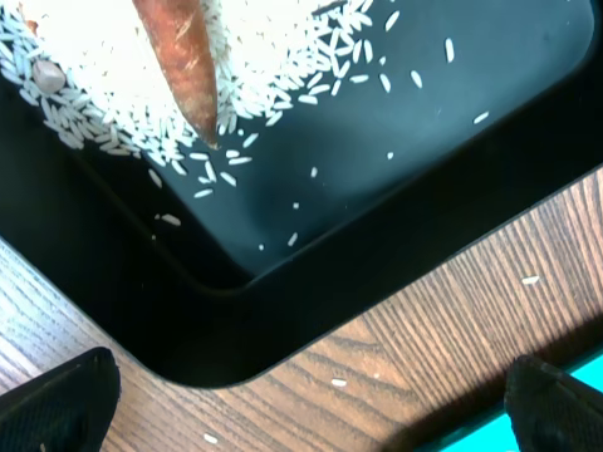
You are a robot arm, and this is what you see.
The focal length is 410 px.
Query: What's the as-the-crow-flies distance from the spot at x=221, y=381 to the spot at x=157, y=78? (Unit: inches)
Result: Close to 3.7 inches.
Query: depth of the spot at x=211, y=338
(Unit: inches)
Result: Looks like 5.5 inches.
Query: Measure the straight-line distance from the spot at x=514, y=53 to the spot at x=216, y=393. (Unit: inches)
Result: Straight line: 6.9 inches.
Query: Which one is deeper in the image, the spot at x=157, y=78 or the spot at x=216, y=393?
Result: It would be the spot at x=216, y=393.
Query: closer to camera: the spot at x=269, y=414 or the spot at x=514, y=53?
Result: The spot at x=514, y=53 is the nearer one.
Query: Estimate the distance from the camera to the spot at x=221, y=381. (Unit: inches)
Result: Around 4.9 inches.
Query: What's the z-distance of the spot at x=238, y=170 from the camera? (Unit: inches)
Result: About 5.5 inches.
